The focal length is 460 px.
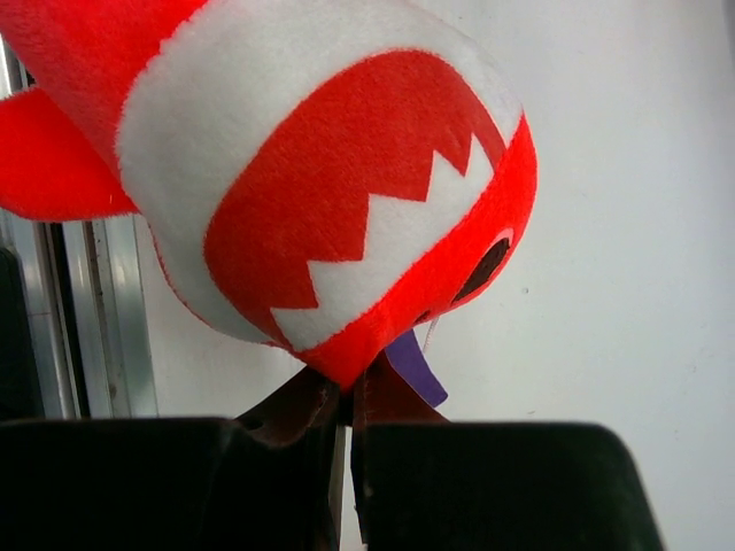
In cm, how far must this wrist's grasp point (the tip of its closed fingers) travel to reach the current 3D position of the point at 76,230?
16.5

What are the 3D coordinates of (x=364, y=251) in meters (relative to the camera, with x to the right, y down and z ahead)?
(-0.001, -0.005, 0.087)

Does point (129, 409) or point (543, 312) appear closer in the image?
point (129, 409)

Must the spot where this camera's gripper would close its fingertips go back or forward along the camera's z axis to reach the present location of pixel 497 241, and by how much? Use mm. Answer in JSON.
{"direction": "back", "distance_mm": 41}

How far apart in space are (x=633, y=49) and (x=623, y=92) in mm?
30

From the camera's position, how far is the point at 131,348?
23.7cm

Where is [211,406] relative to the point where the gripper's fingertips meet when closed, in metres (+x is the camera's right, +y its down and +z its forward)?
(-0.082, 0.052, 0.101)

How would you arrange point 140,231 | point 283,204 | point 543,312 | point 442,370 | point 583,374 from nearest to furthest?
point 283,204, point 140,231, point 442,370, point 543,312, point 583,374

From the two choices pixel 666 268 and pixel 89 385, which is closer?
pixel 89 385

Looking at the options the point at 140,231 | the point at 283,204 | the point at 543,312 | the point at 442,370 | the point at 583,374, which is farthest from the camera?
the point at 583,374

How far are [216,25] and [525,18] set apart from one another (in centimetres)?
27.2

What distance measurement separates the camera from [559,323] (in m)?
0.326

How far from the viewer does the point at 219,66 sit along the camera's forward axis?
0.077 meters

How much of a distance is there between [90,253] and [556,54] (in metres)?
0.305

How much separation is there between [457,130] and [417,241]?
2.4cm

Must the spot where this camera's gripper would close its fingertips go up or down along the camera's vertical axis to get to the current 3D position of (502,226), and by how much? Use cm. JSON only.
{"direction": "up", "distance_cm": 3.1}

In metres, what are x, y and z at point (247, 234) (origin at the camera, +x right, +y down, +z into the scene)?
(-0.023, -0.008, 0.085)

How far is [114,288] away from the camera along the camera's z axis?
0.228 metres

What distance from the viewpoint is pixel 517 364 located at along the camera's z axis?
0.318m

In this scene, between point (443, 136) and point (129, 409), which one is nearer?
point (443, 136)

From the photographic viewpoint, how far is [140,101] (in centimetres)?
8.1

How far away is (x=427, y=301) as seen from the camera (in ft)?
0.331

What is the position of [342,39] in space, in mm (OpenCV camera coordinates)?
(-5, -43, 81)

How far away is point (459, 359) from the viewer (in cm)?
30.1

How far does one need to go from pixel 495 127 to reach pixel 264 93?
0.166 ft

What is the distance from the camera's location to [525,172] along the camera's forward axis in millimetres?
109

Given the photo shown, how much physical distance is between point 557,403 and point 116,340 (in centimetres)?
29.6
